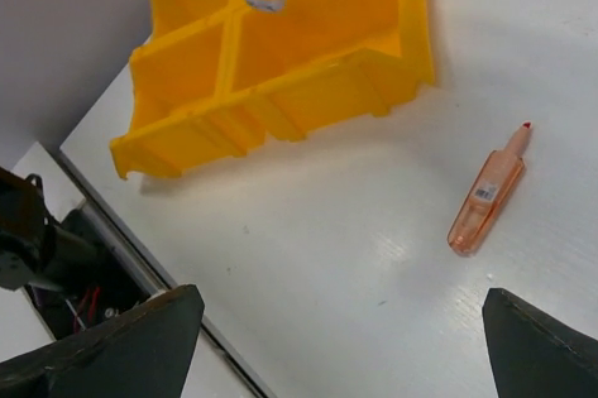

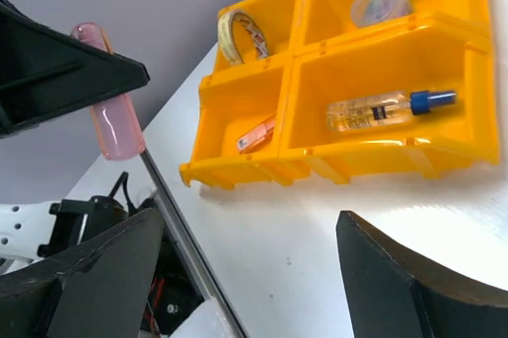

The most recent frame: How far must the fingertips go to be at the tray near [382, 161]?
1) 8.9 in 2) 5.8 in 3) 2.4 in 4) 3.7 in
1
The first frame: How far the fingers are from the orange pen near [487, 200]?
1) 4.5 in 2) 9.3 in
2
